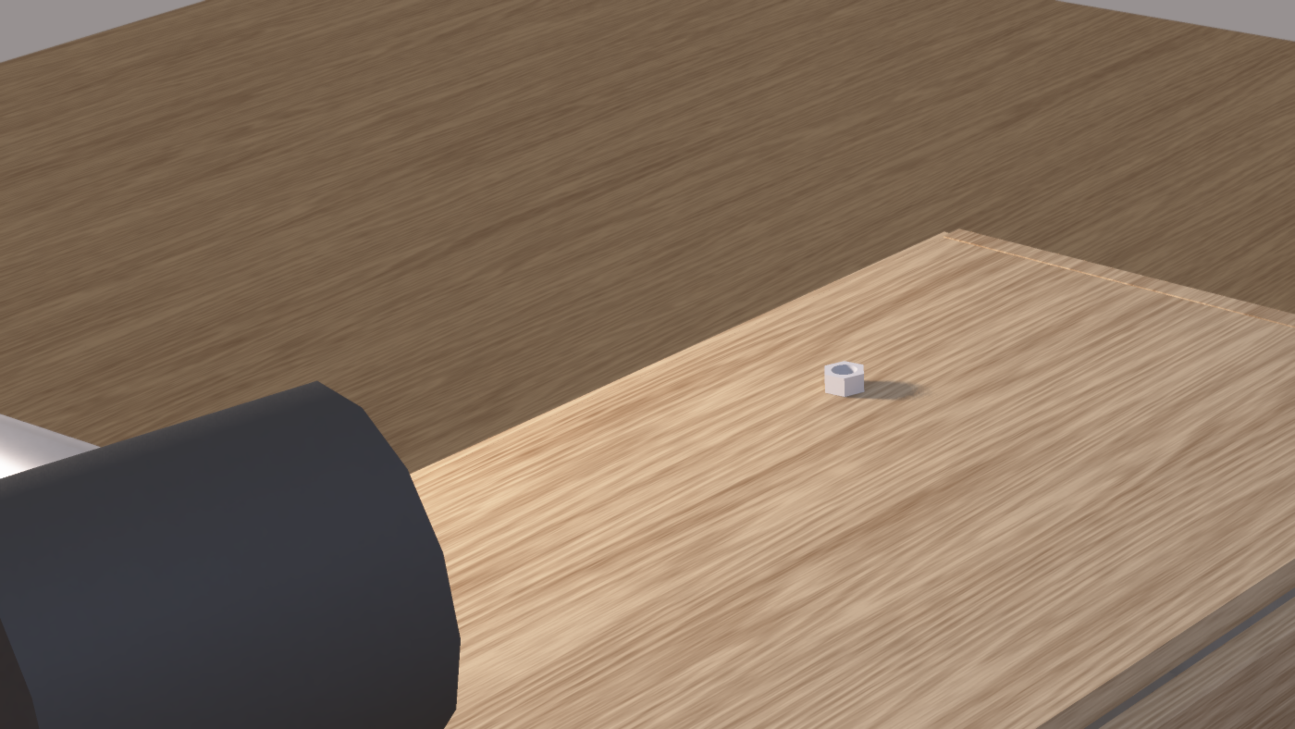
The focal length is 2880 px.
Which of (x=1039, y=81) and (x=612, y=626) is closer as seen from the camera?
(x=612, y=626)

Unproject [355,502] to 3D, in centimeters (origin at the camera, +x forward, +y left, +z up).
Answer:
(53.6, 5.4, -2.6)

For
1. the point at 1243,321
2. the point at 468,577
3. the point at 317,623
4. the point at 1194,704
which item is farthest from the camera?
the point at 1243,321

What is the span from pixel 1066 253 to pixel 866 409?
3.84m

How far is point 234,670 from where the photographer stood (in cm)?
51.8

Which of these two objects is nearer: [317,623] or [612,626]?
[317,623]

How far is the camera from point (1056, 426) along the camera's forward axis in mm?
912

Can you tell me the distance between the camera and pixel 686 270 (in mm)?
4734

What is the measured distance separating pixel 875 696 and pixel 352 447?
0.836 ft

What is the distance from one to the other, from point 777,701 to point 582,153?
459.2cm

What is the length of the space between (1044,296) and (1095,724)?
0.15 m

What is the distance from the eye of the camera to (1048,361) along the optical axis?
3.153 feet

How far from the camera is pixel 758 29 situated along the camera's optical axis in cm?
601.7

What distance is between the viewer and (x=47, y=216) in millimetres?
5149

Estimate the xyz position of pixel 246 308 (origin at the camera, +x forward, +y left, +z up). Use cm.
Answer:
(467.9, 65.3, 9.1)

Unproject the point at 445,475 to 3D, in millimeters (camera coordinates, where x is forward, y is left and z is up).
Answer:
(902, 63, -35)

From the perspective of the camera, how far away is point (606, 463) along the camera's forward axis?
2.965ft

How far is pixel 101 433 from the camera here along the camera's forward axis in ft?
13.91

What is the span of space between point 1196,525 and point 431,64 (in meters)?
5.14

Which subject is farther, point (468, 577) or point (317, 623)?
point (468, 577)

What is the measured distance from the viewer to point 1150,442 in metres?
0.90

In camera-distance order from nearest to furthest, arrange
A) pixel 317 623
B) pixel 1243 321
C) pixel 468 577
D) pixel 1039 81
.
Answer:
pixel 317 623 → pixel 468 577 → pixel 1243 321 → pixel 1039 81
